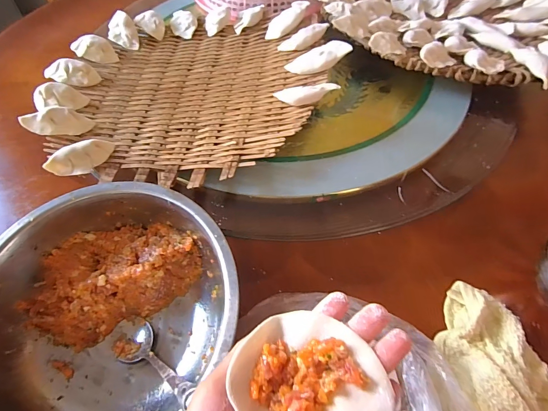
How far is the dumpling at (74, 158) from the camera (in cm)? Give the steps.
Edge pixels: (42, 165), (113, 151)
Physical size ≈ 8.3 cm
Apparent size = √((113 − 42)² + (165 − 151)²) = 72 px
Focal length ≈ 330 px
Distance = focal length × physical size / apparent size = 330 × 8.3 / 72 = 38.0 cm
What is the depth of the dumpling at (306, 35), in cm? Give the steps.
Edge pixels: (280, 51), (328, 23)
Physical size ≈ 8.0 cm
Apparent size = √((328 − 280)² + (51 − 23)²) = 56 px
Distance = focal length × physical size / apparent size = 330 × 8.0 / 56 = 47.1 cm
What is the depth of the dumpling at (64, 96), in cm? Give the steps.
Edge pixels: (33, 99), (88, 98)
Physical size ≈ 7.4 cm
Apparent size = √((88 − 33)² + (99 − 98)²) = 55 px
Distance = focal length × physical size / apparent size = 330 × 7.4 / 55 = 44.4 cm
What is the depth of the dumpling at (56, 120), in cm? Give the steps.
Edge pixels: (18, 123), (93, 122)
Physical size ≈ 9.2 cm
Apparent size = √((93 − 18)² + (123 − 122)²) = 75 px
Distance = focal length × physical size / apparent size = 330 × 9.2 / 75 = 40.5 cm
